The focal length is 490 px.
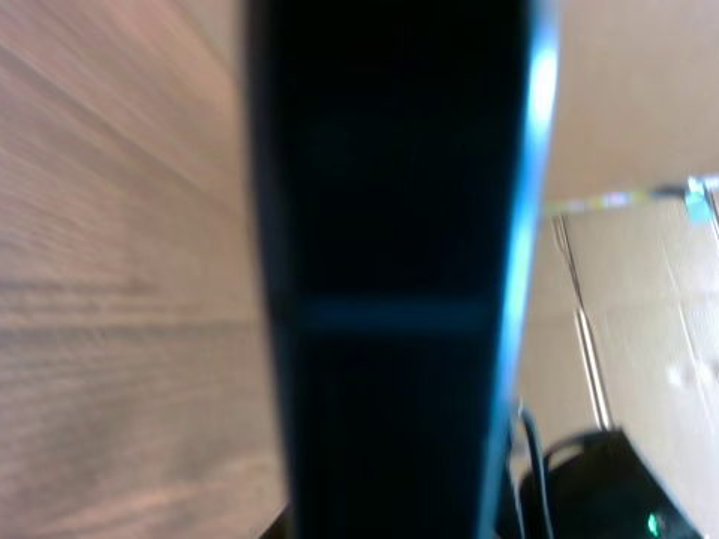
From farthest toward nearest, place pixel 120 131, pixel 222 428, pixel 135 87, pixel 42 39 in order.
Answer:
pixel 222 428 → pixel 135 87 → pixel 120 131 → pixel 42 39

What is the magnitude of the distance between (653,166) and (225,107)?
2.589 feet

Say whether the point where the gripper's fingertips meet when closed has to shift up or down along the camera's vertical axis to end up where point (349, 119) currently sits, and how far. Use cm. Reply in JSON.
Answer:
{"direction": "up", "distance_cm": 5.2}

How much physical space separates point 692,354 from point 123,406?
3.392 feet

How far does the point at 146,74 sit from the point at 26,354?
0.221 meters

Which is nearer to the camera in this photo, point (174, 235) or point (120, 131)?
point (120, 131)

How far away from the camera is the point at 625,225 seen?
1.013m

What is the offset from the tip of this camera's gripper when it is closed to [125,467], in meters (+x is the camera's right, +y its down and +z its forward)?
(-0.130, 0.072, 0.171)

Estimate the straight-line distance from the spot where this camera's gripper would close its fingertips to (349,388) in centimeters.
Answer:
3.3

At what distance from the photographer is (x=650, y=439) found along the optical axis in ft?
2.977

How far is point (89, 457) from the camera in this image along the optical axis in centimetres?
24.4

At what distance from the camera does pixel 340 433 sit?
7.0cm

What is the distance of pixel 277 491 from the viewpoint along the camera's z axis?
44.8 centimetres

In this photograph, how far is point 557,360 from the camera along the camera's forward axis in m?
0.984

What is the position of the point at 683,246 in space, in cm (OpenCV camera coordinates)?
(68.5, -4.9, 97.5)

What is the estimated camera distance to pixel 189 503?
0.316 m

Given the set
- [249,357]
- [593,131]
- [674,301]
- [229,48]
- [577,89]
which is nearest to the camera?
[249,357]

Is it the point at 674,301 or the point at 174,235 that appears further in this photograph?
the point at 674,301

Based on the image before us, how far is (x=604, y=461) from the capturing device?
0.776 feet

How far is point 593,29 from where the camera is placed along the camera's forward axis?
1.681 feet

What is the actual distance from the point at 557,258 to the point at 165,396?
911mm

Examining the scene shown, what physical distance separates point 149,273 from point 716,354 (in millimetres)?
1047

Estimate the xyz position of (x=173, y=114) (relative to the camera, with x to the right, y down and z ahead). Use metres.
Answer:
(-0.142, -0.119, 0.383)

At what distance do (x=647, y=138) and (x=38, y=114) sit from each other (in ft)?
2.723

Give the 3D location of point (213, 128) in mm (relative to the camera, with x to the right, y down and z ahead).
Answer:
(-131, -128, 449)

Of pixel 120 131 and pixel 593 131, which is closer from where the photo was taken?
pixel 120 131

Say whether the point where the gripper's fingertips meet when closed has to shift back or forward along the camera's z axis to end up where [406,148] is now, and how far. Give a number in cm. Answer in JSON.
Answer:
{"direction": "back", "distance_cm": 3.6}
